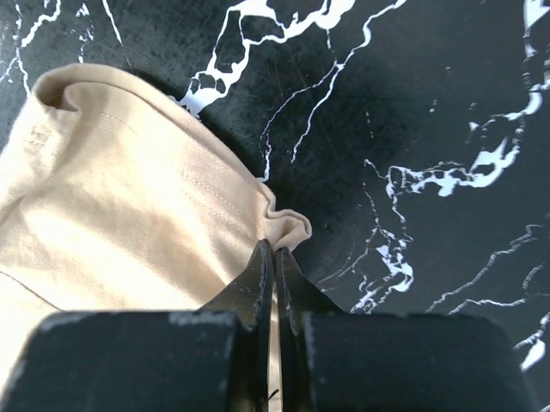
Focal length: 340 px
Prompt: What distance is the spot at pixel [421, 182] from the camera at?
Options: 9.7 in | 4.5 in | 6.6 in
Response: 6.6 in

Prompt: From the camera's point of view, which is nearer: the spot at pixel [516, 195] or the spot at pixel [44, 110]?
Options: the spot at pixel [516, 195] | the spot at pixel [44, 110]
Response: the spot at pixel [44, 110]

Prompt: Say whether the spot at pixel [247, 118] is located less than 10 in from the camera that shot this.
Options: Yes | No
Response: Yes

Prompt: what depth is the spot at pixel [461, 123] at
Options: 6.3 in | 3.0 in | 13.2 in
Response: 6.3 in

